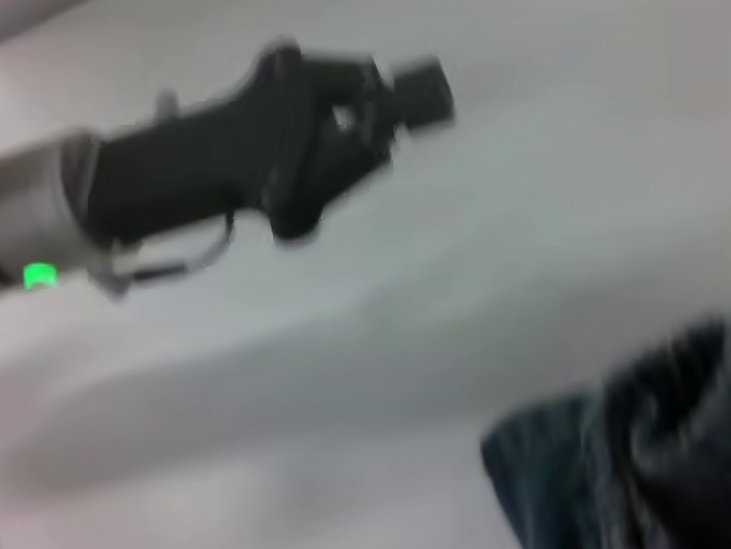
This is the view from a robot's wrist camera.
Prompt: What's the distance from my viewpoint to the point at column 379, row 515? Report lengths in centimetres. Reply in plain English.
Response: The estimated depth of the point at column 379, row 515 from the camera is 37.7 cm.

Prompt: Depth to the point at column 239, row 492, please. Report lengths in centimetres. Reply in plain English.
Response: The distance from the camera to the point at column 239, row 492 comes out to 40.7 cm.

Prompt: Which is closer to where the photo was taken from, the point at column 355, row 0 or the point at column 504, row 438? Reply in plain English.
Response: Looking at the point at column 355, row 0 and the point at column 504, row 438, what sits nearer the lens is the point at column 504, row 438.

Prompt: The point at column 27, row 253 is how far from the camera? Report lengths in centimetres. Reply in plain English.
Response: Along the camera's viewing axis, the point at column 27, row 253 is 32.4 cm out.

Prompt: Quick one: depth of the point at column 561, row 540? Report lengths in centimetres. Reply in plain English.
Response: From the lens, the point at column 561, row 540 is about 32.0 cm away.

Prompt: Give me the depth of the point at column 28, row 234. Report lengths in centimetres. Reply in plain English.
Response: The point at column 28, row 234 is at a depth of 32.0 cm.

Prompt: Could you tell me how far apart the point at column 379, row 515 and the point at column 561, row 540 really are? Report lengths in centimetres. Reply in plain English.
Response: In the real scene, the point at column 379, row 515 and the point at column 561, row 540 are separated by 8.7 cm, point to point.

